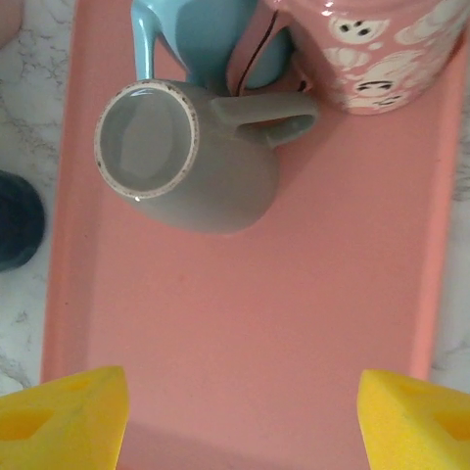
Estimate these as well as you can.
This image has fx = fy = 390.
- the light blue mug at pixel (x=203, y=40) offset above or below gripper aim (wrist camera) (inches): 3.2 up
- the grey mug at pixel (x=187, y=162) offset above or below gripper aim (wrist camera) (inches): 1.3 up
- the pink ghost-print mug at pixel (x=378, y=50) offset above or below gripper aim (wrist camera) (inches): 3.0 up
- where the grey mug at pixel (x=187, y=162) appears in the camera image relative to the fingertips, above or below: above
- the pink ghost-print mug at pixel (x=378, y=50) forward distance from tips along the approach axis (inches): 4.0
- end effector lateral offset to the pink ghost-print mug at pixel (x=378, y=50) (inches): 2.1 right
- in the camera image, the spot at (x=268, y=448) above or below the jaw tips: below
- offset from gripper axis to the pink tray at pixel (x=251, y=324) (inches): 0.2 right, then 3.5 down
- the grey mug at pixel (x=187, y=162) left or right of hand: left
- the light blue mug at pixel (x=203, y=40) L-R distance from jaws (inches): 0.8 left
